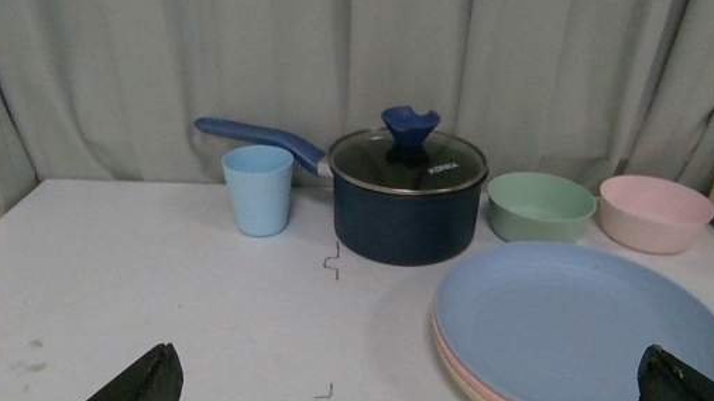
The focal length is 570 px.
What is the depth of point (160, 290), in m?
0.538
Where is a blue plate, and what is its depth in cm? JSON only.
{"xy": [552, 322], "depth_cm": 49.0}
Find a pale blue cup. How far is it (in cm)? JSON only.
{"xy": [257, 170], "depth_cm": 63.3}
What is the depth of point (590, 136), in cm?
68.0
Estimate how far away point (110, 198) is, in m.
0.699
